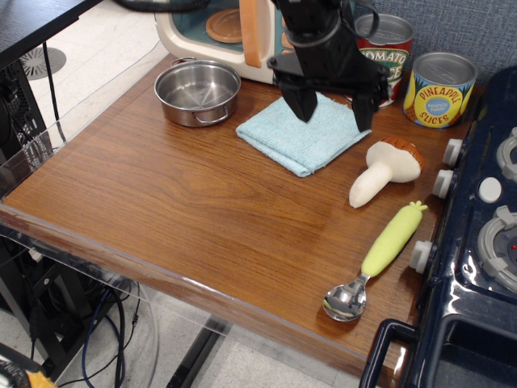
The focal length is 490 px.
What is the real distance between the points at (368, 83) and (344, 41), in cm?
3.7
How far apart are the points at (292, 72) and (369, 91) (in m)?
0.06
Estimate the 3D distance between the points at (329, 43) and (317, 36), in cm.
1.3
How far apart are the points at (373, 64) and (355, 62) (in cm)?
1.4
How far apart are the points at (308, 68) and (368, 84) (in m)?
0.05
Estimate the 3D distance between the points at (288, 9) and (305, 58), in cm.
4.8
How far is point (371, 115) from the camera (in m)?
0.39
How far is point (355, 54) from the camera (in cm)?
38.0
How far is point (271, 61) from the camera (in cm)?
40.5
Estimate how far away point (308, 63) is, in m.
0.37
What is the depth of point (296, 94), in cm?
41.2
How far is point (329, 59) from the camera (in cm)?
35.7
